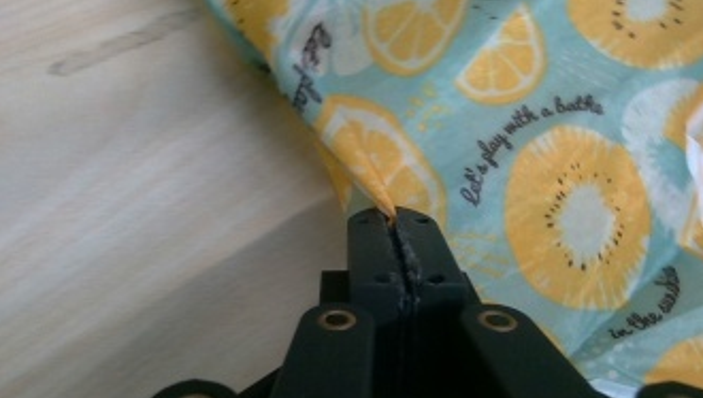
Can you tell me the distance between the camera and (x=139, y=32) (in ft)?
0.405

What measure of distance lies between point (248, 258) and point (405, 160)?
0.047 m

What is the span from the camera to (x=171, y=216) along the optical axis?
11.3 centimetres

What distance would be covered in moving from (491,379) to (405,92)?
0.081 metres

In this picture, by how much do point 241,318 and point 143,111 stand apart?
0.058 meters

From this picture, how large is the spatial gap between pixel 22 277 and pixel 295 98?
75 mm

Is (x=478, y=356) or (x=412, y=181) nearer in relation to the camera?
(x=478, y=356)

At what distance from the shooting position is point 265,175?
121mm

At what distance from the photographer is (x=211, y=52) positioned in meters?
0.123

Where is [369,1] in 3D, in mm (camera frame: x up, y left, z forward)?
(52, -5, 124)

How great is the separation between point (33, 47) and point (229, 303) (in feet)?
0.269

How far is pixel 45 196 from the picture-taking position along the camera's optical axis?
10.8 cm

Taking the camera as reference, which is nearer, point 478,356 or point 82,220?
point 478,356

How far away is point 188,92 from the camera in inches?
4.81

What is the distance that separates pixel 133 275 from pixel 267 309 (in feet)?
0.108

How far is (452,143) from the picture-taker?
0.415 feet

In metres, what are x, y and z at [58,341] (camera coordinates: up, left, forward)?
(-0.032, 0.066, 0.101)

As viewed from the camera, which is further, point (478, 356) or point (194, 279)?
point (194, 279)

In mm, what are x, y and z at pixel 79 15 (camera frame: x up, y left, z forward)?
(48, 71, 121)

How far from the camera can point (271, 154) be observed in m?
0.123

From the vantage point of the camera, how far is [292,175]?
0.400ft
